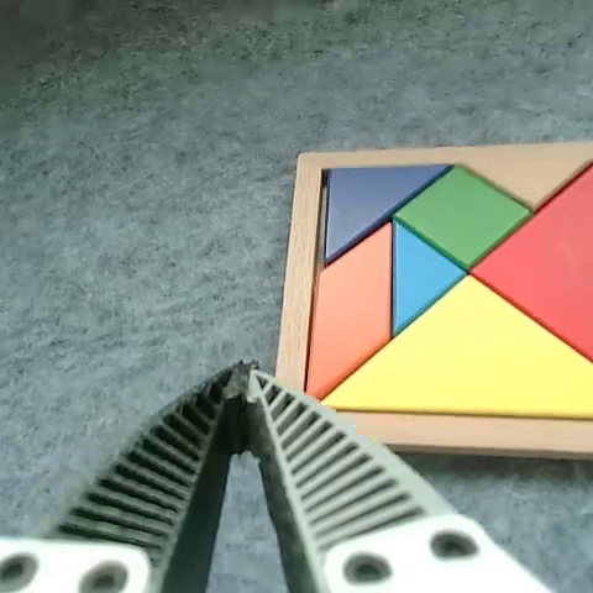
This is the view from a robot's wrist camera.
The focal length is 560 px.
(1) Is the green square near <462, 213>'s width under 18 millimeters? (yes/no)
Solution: no
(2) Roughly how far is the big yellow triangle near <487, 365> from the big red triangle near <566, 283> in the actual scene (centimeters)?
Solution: roughly 3.9 centimeters
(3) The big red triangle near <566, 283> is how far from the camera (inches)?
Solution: roughly 7.0 inches
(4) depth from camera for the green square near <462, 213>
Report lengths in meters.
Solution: roughly 0.200 meters
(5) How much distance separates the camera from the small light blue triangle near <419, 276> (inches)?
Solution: roughly 7.5 inches
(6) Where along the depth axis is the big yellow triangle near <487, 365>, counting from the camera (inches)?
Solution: roughly 6.7 inches
